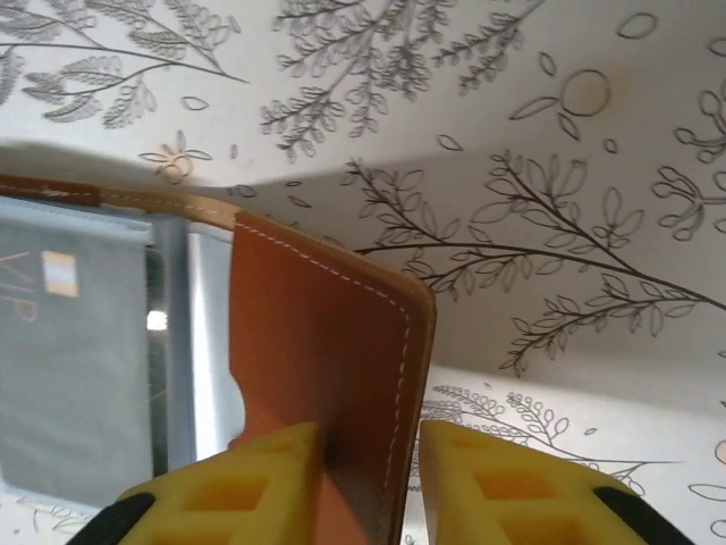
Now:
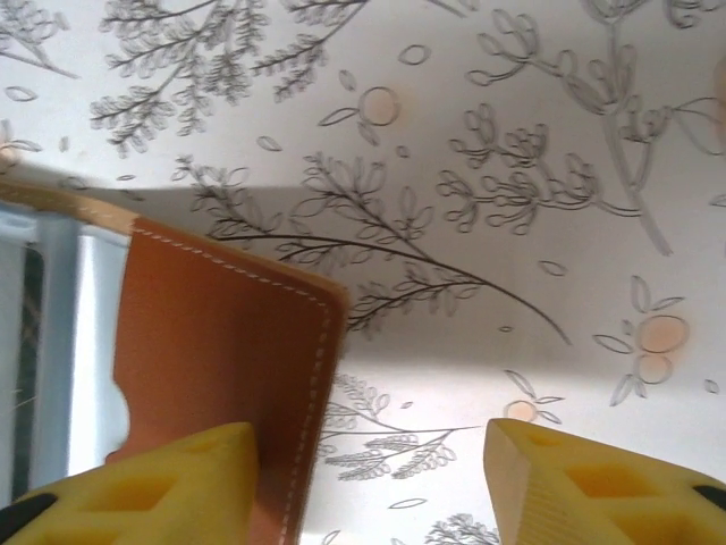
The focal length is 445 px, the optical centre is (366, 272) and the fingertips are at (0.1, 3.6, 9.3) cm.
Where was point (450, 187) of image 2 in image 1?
[670, 187]
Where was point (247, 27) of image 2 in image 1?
[431, 11]
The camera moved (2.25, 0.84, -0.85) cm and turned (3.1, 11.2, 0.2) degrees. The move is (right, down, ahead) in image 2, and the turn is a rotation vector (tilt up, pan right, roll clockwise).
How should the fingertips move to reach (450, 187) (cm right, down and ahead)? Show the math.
Match in image 1: (670, 187)
Lens distortion: small
With the camera's turn undone = (670, 187) rotated by (-3.1, -11.2, -0.2) degrees = (554, 218)
Parallax in x = 554 - 450 = 104 px
Pixels from centre = 554 - 366 = 188 px
Depth = (focal length · move right - pixels from centre · move ahead) / parallax = (445 · 2.25 - 188 · (-0.85)) / 104 = (1001.25 - (-159.8)) / 104 = 1161.05 / 104 = 11.2 cm
Right of the camera = (x - centre x) · depth / focal length = (450 - 366) · 11.2 / 445 = 2.1 cm
Down from the camera = (y - centre y) · depth / focal length = (187 - 272) · 11.2 / 445 = -2.1 cm
From the fingertips = (right, down, depth) - fingertips = (2.1, -2.1, 11.2) - (0.1, 3.6, 9.3) = (2.0, -5.7, 1.9) cm
Between the fingers? no
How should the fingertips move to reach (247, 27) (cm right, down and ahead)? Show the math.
Match in image 1: (431, 11)
Lens distortion: small
With the camera's turn undone = (431, 11) rotated by (-3.1, -11.2, -0.2) degrees = (342, 44)
Parallax in x = 342 - 247 = 95 px
Pixels from centre = 342 - 366 = -24 px
Depth = (focal length · move right - pixels from centre · move ahead) / parallax = (445 · 2.25 - (-24) · (-0.85)) / 95 = (1001.25 - 20.4) / 95 = 980.85 / 95 = 10.3 cm
Right of the camera = (x - centre x) · depth / focal length = (247 - 366) · 10.3 / 445 = -2.8 cm
Down from the camera = (y - centre y) · depth / focal length = (27 - 272) · 10.3 / 445 = -5.7 cm
From the fingertips = (right, down, depth) - fingertips = (-2.8, -5.7, 10.3) - (0.1, 3.6, 9.3) = (-2.9, -9.3, 1.0) cm
Between the fingers? no
